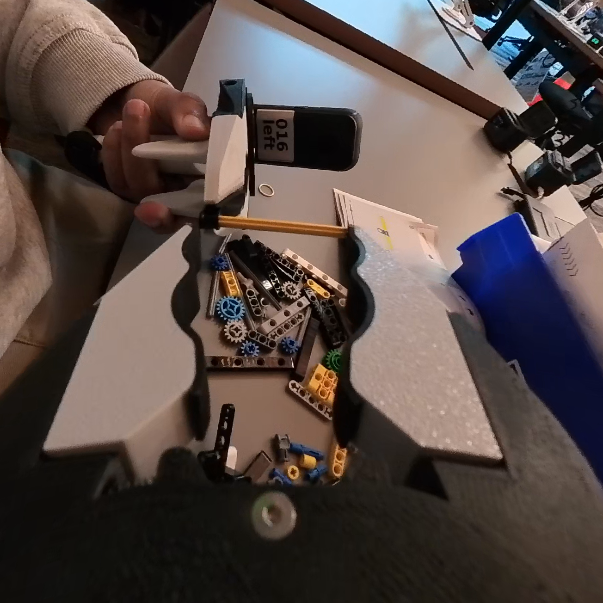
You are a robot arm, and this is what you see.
> Depth-wise, the blue bin near (542,333) or the instruction booklet near (384,223): which comes first?
The blue bin
> Report the depth value at the grey table near (384,112). (in inches)
23in
> camera to the spot at (161,306) distance pls
(in inches)
4in
> Compute the norm of the vector from the spot at (228,284) to the spot at (315,58). (in inches)
20in
> I need to know which of the spot at (437,178) and the axle near (280,225) is farther from the camera.
The spot at (437,178)
